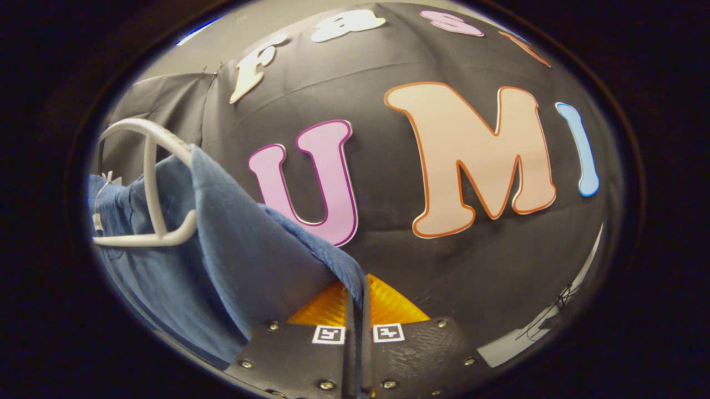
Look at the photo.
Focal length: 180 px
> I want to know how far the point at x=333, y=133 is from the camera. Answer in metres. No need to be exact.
0.29 m
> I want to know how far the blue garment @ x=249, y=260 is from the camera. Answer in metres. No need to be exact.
0.08 m
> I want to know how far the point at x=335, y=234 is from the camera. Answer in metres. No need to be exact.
0.36 m
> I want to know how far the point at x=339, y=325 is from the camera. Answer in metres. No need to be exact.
0.07 m
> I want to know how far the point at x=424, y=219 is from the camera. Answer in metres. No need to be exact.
0.28 m
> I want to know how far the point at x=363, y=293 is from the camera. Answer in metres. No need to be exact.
0.11 m
